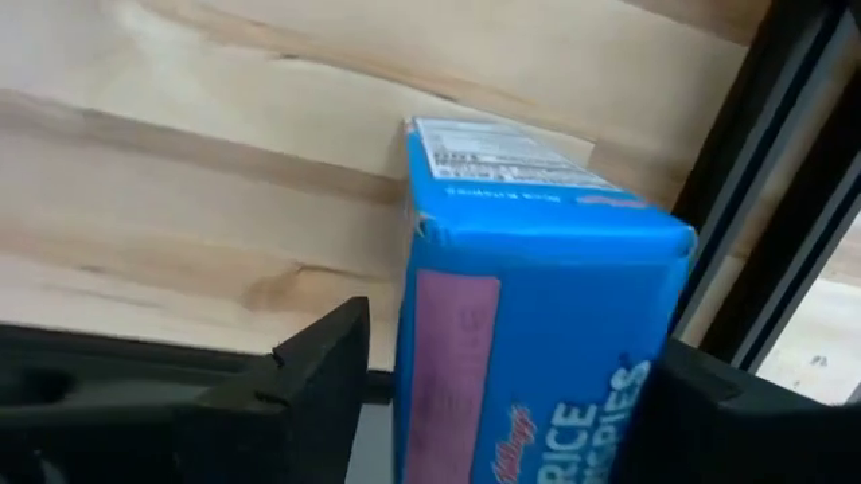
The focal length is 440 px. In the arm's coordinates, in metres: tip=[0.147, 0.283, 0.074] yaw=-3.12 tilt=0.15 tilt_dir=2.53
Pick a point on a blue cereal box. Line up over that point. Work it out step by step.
Blue cereal box: pixel (538, 323)
Spot straight below the gripper: (480, 316)
Offset right in the image ≈ 0.000 m
Offset up in the image ≈ 0.026 m
Image right, in the arm's axes = (cos(yaw), sin(yaw)) = (cos(-3.12), sin(-3.12)) = (-1.000, -0.022)
Image up, in the arm's axes = (-sin(yaw), cos(yaw)) = (0.022, -1.000)
Move = offset right × image right + offset up × image up = 0.000 × (-1.000, -0.022) + 0.026 × (0.022, -1.000) = (0.001, -0.026) m
Target = tip + move = (0.147, 0.283) + (0.001, -0.026) = (0.148, 0.257) m
Distance to move = √(0.001² + (-0.026)²) = 0.026 m
Lined up before the move (within 0.02 m)? 0.026 ≥ 0.02, so no
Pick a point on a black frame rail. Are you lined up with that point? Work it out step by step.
Black frame rail: pixel (794, 202)
Spot straight below the gripper: (480, 316)
Offset right in the image ≈ 0.168 m
Offset up in the image ≈ -0.007 m (as if seen from straight overhead; perspective puts the point's pixel above the landing spot)
Image right, in the arm's axes = (cos(yaw), sin(yaw)) = (cos(-3.12), sin(-3.12)) = (-1.000, -0.022)
Image up, in the arm's axes = (-sin(yaw), cos(yaw)) = (0.022, -1.000)
Move = offset right × image right + offset up × image up = 0.168 × (-1.000, -0.022) + (-0.007) × (0.022, -1.000) = (-0.168, 0.003) m
Target = tip + move = (0.147, 0.283) + (-0.168, 0.003) = (-0.021, 0.286) m
Distance to move = √((-0.168)² + 0.003²) = 0.168 m
Lined up (within 0.02 m)? 0.168 ≥ 0.02, so no
